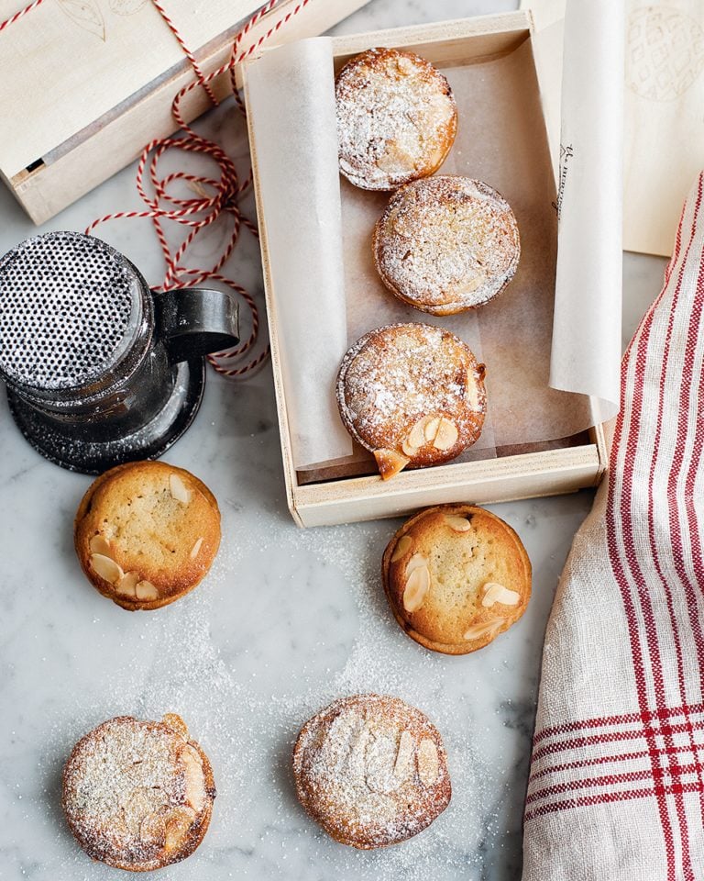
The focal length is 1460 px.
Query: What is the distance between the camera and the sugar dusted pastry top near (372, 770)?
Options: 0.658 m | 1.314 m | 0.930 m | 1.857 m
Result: 0.658 m
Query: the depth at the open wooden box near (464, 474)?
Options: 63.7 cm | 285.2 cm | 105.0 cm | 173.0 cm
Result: 63.7 cm
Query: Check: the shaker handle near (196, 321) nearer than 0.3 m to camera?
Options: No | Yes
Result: No
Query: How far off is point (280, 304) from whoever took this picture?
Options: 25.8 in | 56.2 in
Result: 25.8 in
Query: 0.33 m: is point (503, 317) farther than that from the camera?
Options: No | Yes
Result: Yes
